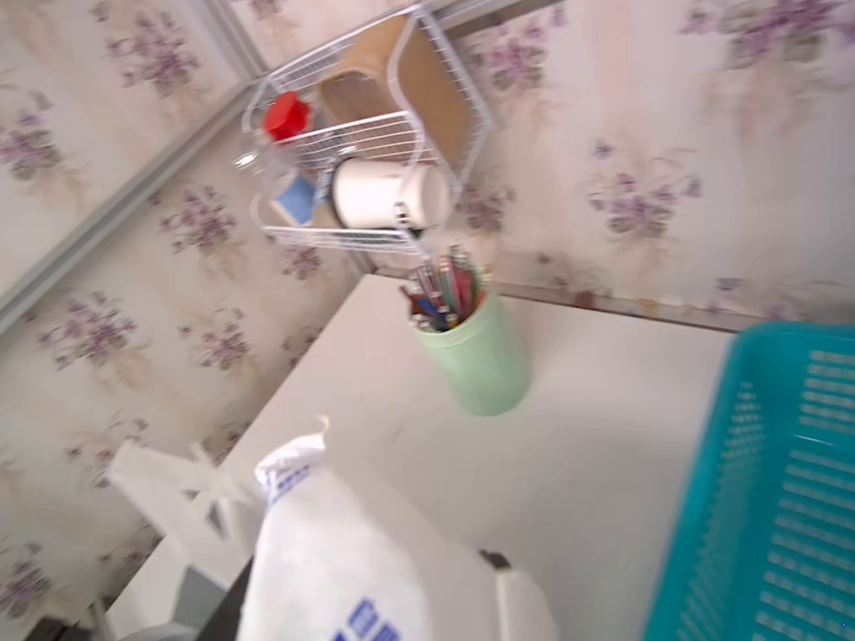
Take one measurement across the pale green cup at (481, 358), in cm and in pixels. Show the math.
Actual size: about 9.4 cm
Opposite edges: (447, 377), (518, 339)
Size in the image = sqrt((518 - 447)^2 + (377 - 339)^2) = 81 px
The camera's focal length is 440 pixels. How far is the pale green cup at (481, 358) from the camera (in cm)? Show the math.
Distance = focal length * actual size / size in the image = 440 * 9.4 / 81 = 51.1 cm
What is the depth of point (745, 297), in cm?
49.4
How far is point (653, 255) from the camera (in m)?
0.53
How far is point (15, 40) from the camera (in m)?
0.55
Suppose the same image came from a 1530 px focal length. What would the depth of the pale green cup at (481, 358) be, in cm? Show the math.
Distance = focal length * actual size / size in the image = 1530 * 9.4 / 81 = 177.6 cm
